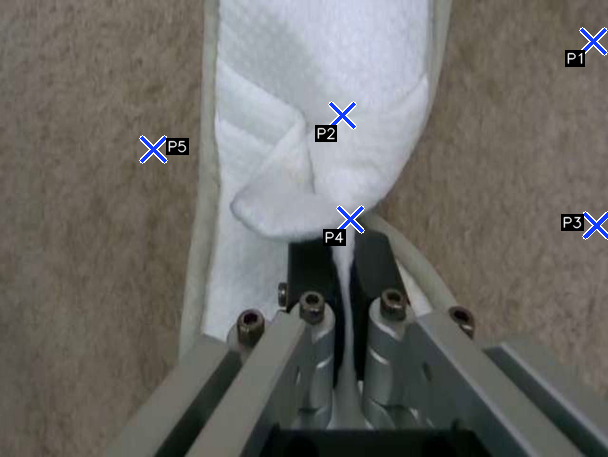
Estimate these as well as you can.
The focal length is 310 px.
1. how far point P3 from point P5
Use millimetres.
187 millimetres
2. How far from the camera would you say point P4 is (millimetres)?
119 millimetres
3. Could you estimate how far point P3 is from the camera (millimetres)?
117 millimetres
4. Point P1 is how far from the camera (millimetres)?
113 millimetres
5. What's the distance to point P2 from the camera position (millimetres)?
125 millimetres
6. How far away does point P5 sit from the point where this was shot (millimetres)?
139 millimetres
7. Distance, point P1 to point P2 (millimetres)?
95 millimetres
